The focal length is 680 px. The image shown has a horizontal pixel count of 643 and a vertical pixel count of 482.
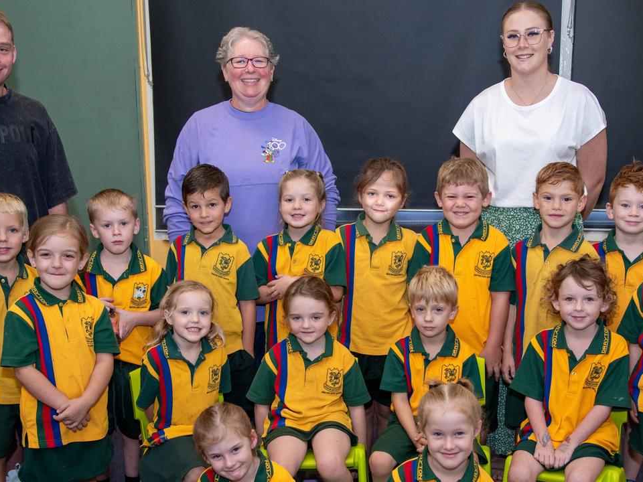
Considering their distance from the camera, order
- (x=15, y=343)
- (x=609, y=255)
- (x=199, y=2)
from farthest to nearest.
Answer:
(x=199, y=2) → (x=609, y=255) → (x=15, y=343)

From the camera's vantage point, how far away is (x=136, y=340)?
2.66 meters

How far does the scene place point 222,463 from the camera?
2.00 m

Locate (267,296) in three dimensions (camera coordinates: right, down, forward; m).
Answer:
(-0.22, 0.22, 2.72)

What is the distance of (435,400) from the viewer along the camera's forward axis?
2074 mm

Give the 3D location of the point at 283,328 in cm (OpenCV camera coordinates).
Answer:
(-15, 35, 276)

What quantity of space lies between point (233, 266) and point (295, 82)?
1477 millimetres

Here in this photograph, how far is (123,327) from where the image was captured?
100 inches

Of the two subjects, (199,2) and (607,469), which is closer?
(607,469)

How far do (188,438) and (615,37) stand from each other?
9.64ft

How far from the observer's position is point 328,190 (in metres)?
3.03

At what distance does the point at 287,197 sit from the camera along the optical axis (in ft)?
8.90

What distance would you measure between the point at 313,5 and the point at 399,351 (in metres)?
2.08

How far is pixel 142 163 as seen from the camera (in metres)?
3.90

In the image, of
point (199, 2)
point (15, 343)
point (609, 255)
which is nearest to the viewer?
point (15, 343)

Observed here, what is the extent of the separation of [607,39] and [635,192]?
1.38 m

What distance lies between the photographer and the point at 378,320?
269 centimetres

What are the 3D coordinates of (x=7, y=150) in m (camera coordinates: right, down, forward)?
(-1.24, -0.36, 2.66)

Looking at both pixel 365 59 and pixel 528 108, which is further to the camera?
pixel 365 59

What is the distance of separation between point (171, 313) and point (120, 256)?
0.44m

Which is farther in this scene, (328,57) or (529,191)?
(328,57)

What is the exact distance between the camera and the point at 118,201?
2.62 m

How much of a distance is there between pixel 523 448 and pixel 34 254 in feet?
5.87
